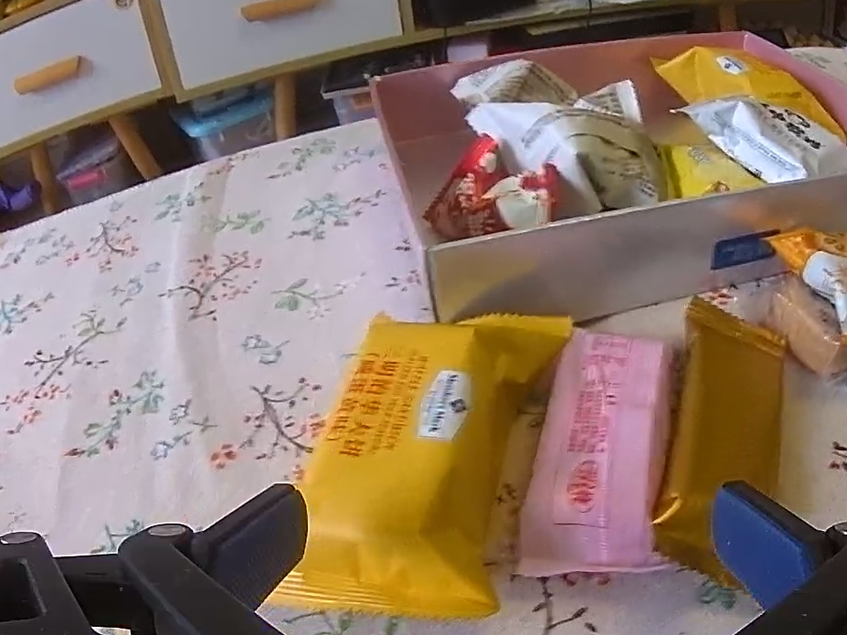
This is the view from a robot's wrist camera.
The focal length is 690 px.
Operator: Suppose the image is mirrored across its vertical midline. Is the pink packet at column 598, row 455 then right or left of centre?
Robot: left
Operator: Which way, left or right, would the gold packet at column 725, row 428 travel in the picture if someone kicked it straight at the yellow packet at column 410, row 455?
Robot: left
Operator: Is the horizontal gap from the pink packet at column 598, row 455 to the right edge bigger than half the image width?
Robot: no
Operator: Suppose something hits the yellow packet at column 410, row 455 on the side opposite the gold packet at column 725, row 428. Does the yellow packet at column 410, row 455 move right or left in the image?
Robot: right
